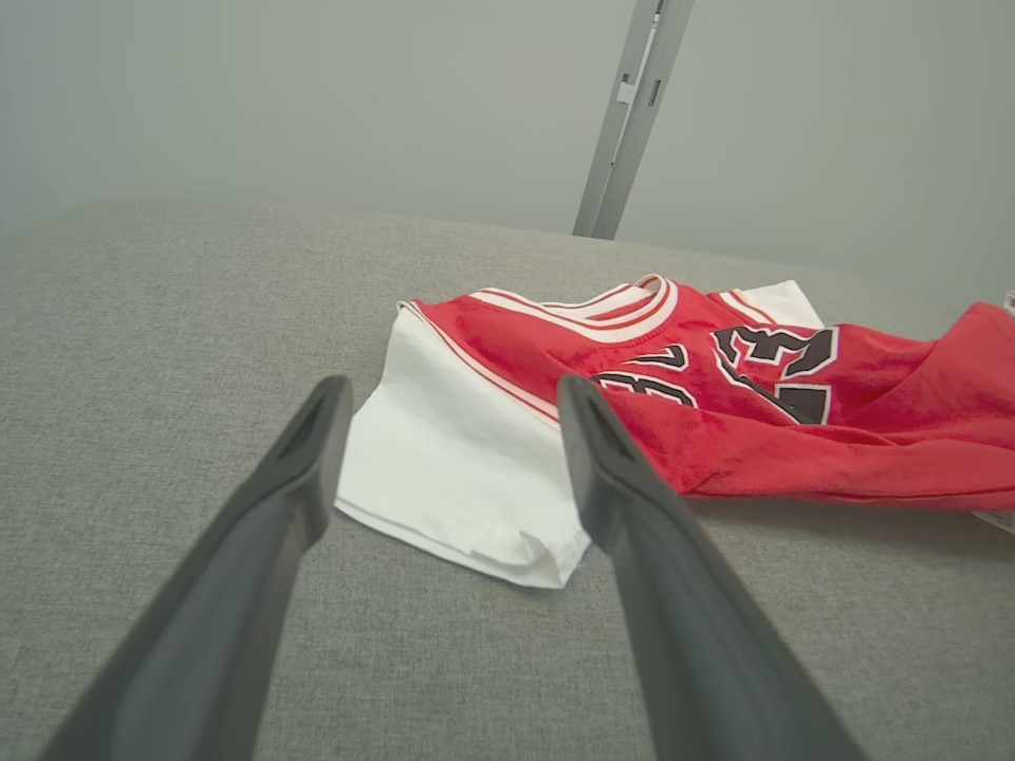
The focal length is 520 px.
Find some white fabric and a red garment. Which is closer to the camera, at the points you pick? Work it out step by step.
White fabric: pixel (455, 479), depth ≈ 23.5 cm
Red garment: pixel (845, 413), depth ≈ 27.5 cm
Comparison: 23.5 < 27.5
Answer: white fabric
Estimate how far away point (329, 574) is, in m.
0.20
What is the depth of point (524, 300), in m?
0.34
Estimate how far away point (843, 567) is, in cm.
23.2
